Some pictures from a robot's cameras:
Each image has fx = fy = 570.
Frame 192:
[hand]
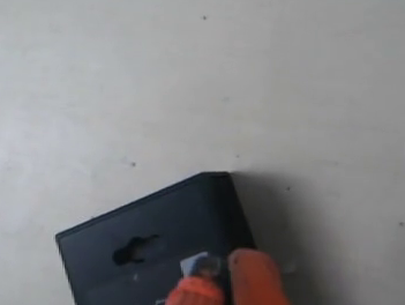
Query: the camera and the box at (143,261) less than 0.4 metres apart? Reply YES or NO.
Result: YES
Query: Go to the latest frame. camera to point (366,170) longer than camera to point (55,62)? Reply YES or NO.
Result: NO
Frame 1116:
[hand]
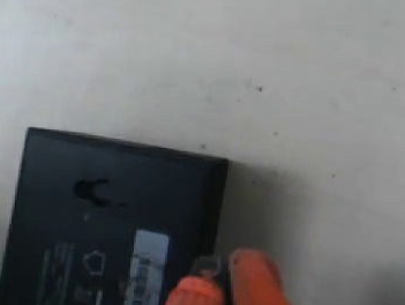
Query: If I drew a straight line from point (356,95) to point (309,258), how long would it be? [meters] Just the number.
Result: 0.046
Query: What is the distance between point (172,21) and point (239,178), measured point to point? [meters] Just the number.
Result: 0.051
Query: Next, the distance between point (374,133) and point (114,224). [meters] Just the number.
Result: 0.072
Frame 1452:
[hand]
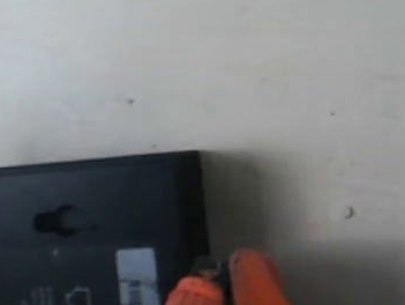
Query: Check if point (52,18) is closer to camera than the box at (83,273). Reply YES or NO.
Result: NO
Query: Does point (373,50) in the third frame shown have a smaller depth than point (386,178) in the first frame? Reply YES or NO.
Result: YES
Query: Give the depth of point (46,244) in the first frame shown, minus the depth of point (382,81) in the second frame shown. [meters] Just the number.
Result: 0.053
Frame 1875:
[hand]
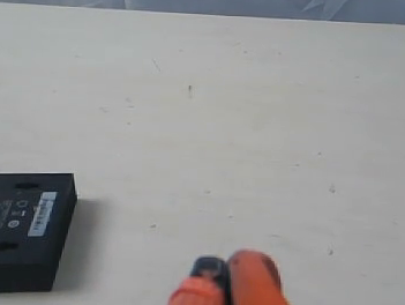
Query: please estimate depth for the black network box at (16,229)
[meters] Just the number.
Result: 0.342
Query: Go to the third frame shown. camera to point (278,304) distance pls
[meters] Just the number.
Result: 0.095
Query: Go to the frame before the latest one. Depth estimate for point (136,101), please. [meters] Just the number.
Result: 0.153
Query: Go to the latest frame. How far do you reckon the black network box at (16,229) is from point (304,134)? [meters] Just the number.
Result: 0.237
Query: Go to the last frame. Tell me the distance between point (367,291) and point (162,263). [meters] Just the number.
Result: 0.124
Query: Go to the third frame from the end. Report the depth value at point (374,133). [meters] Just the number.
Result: 0.151
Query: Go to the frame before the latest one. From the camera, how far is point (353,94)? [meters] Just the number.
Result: 0.134
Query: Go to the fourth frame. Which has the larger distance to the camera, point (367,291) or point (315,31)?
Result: point (315,31)
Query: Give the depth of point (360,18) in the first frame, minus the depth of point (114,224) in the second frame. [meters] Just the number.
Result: 0.022
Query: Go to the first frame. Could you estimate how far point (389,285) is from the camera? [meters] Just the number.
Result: 0.160
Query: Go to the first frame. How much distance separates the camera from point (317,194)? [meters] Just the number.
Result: 0.168
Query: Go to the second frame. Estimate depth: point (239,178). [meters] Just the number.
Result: 0.162
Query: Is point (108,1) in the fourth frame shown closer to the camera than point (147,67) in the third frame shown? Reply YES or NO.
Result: NO
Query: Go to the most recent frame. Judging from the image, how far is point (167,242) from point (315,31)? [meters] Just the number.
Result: 0.362
